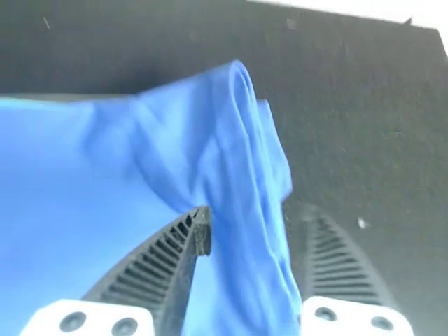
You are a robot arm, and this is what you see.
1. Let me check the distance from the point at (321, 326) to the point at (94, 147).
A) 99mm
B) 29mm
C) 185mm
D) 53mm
C
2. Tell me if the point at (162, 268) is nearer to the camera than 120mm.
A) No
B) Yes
B
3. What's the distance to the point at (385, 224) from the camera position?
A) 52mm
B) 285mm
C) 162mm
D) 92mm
B
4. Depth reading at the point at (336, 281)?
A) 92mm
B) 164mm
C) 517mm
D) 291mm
A
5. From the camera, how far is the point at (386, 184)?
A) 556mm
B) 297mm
B
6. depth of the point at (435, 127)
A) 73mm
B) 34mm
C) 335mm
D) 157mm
C
